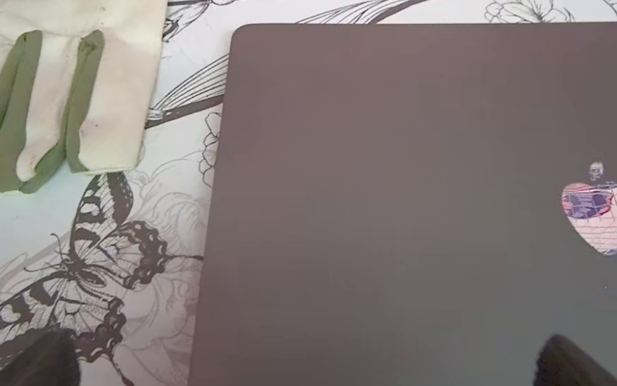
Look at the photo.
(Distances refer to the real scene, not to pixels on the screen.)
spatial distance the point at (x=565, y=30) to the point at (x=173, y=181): 21.1 centimetres
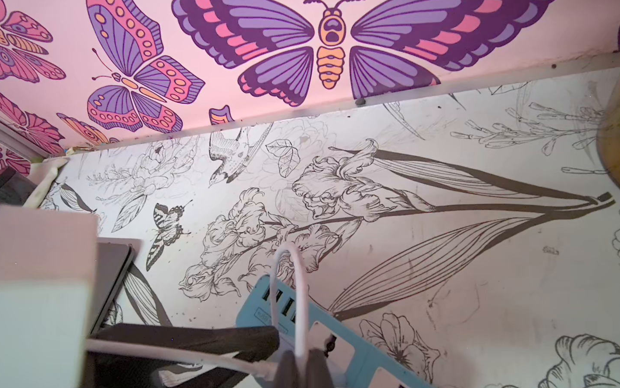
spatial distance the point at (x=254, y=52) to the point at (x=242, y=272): 24.9 centimetres
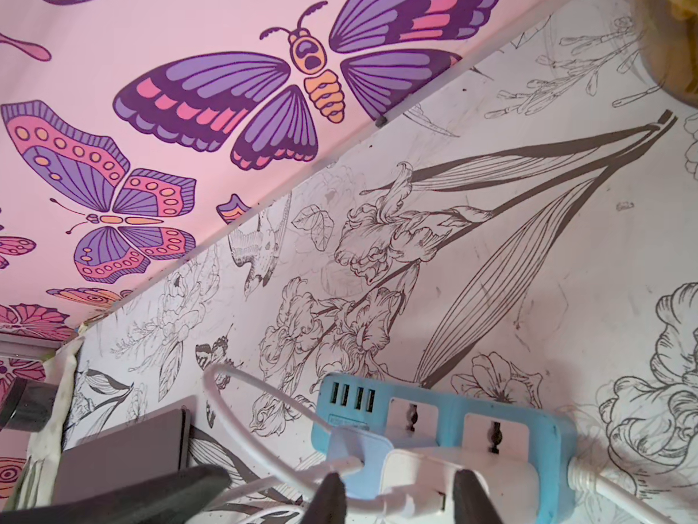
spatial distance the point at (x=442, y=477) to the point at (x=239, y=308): 32.6 centimetres
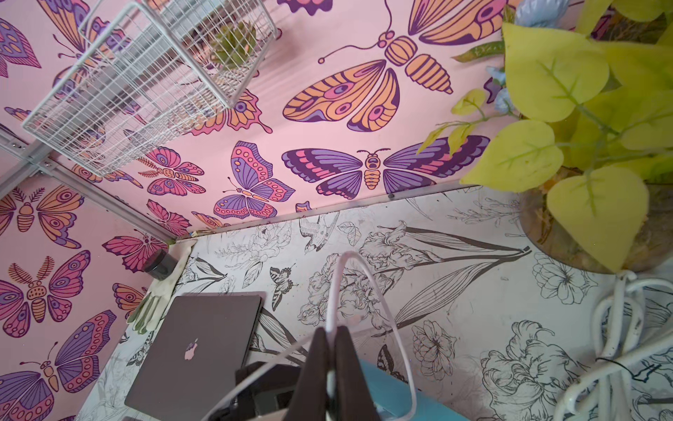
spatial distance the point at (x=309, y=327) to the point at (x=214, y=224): 51.1 centimetres
